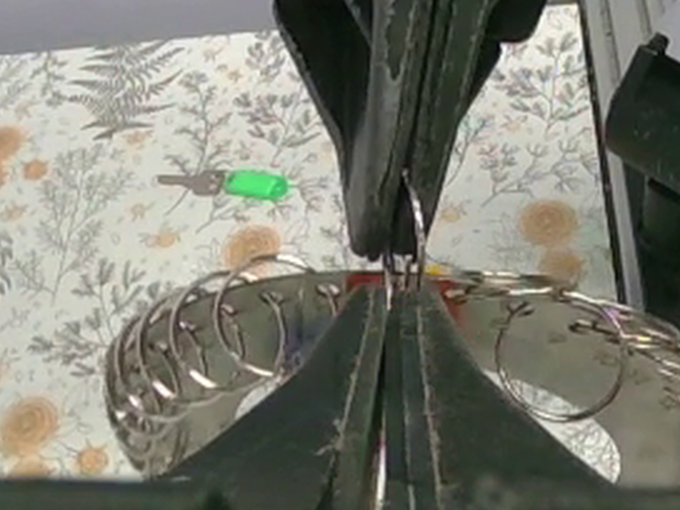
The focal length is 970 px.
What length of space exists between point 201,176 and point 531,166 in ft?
0.80

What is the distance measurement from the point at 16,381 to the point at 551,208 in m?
0.37

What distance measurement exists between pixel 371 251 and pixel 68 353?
525 mm

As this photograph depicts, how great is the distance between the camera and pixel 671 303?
1.886 feet

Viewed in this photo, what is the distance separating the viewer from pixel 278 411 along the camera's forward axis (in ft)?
0.32

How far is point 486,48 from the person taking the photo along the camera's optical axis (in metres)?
0.21

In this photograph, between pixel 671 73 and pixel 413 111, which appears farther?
pixel 671 73

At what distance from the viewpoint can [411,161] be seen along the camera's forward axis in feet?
0.52

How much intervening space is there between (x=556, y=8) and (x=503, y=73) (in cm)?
9.1

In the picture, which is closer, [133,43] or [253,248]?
[253,248]

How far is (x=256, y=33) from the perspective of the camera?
835 millimetres

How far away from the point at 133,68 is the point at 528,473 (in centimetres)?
79.9

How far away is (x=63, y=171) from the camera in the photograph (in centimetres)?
76.7

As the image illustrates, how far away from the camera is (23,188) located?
29.99 inches

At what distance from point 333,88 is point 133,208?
1.825ft

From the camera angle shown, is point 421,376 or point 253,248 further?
point 253,248

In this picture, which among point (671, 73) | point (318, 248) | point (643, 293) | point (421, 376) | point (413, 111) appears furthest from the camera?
point (318, 248)

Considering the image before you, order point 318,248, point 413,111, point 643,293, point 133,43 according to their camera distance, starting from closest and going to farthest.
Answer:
point 413,111
point 643,293
point 318,248
point 133,43

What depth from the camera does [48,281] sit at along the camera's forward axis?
27.32 inches

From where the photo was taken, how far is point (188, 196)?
0.72 m

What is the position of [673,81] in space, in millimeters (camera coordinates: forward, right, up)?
(501, 177, 92)

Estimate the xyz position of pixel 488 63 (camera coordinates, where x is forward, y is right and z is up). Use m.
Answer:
(0.211, 0.033, 0.042)

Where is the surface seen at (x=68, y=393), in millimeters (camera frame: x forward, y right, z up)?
(630, -170, -86)
